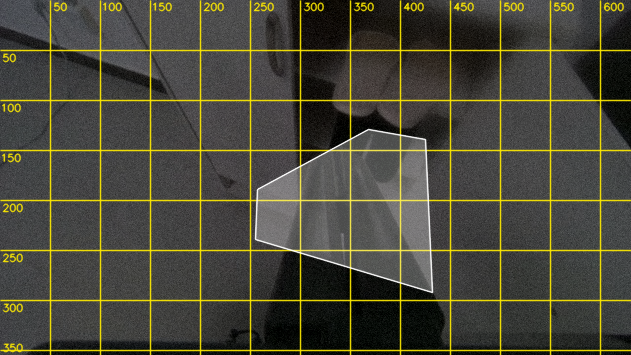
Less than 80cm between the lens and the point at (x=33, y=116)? no
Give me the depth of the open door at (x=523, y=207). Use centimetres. 38.9cm
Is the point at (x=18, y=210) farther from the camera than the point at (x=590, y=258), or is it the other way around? the point at (x=18, y=210)
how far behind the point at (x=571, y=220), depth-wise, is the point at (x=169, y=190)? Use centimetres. 85.8cm
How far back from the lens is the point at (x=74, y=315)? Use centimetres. 102.5cm
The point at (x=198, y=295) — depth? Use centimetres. 104.9cm
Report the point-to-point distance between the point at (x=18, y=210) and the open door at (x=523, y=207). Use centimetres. 151.4cm
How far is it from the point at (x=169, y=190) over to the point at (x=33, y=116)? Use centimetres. 67.8cm
